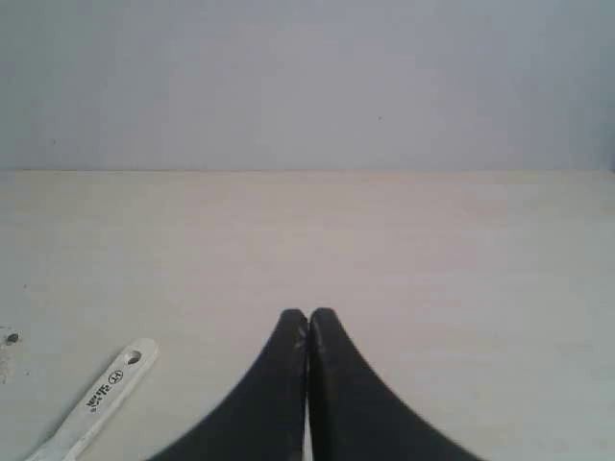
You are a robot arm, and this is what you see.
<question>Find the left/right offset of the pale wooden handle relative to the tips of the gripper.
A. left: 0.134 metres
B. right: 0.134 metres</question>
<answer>A</answer>
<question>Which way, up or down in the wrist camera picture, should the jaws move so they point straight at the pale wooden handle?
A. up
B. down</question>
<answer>B</answer>
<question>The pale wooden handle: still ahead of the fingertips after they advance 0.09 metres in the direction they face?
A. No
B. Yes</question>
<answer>B</answer>
